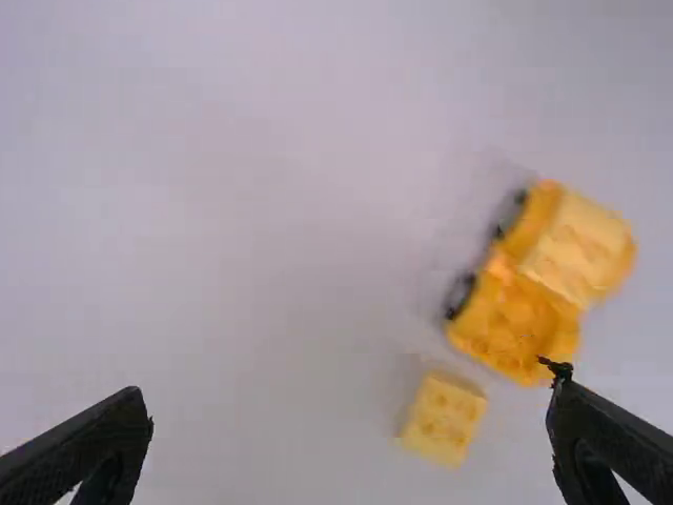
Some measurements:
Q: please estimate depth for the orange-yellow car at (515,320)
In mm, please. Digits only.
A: 198
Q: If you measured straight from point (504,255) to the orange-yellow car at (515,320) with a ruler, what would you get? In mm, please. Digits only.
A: 32
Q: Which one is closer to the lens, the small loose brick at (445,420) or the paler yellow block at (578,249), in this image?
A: paler yellow block
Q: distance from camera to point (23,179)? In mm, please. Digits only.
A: 244
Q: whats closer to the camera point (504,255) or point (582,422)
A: point (582,422)
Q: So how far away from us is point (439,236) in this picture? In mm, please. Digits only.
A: 222
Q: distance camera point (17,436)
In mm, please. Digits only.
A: 253
